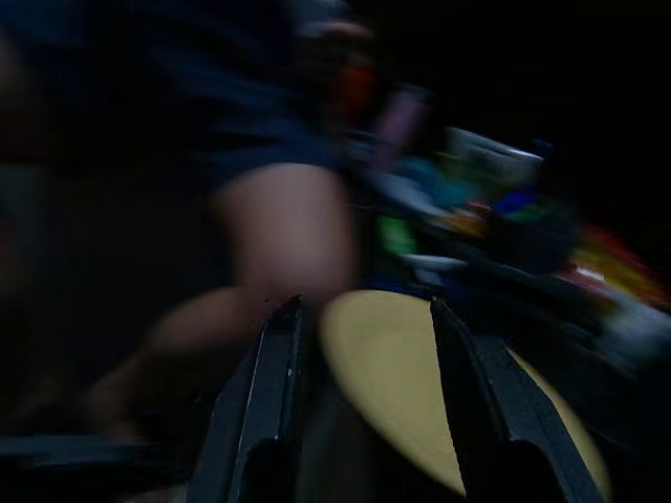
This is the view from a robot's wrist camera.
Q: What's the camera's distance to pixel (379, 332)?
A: About 34.5 cm.
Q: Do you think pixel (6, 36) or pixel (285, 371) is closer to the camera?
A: Pixel (285, 371).
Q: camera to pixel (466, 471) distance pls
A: About 8.4 cm.
